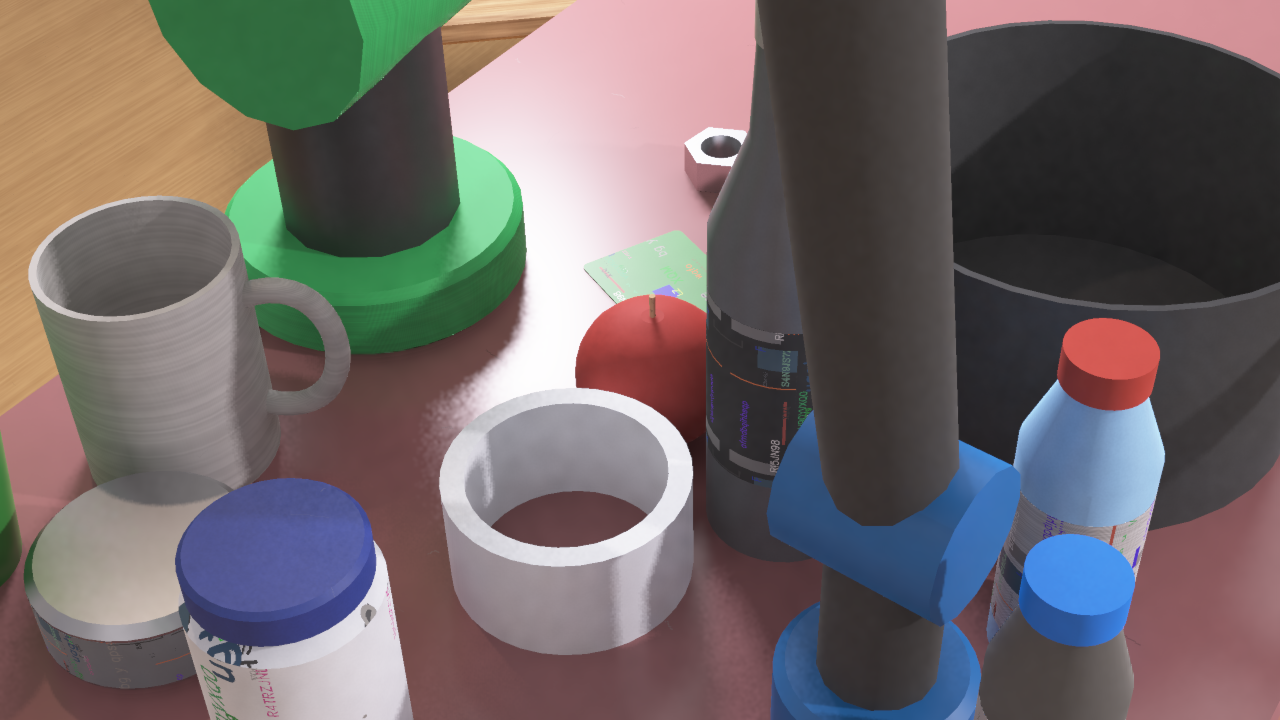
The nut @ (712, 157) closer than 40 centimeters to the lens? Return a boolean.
false
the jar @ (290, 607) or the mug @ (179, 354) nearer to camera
the jar
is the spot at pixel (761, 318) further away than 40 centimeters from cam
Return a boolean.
true
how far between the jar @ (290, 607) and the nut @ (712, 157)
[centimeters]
~41.2 centimeters
